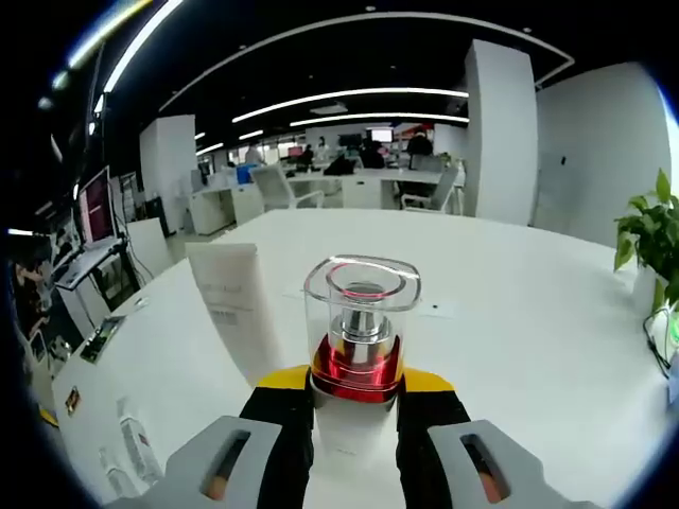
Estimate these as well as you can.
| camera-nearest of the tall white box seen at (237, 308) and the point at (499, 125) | the tall white box seen at (237, 308) |
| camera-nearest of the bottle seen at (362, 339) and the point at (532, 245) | the bottle seen at (362, 339) |
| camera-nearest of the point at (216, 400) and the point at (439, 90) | the point at (216, 400) |
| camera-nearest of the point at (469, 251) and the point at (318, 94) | the point at (469, 251) |
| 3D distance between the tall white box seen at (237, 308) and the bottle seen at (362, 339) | 75mm |
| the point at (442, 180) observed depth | 1734mm |
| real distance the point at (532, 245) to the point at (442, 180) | 1363mm |
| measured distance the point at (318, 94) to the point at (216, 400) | 5270mm |
